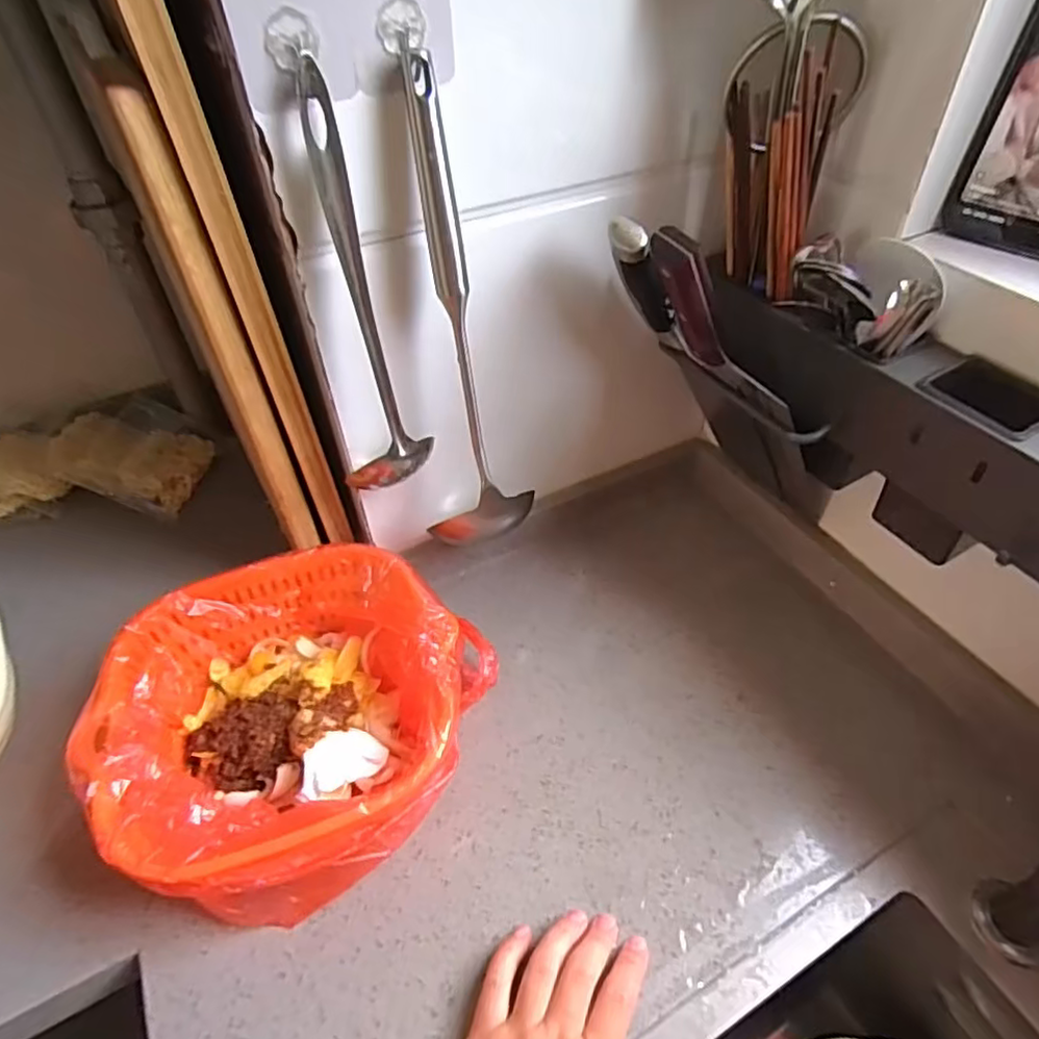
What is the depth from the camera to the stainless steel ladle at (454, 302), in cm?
45.8
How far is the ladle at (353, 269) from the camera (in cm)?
41.2
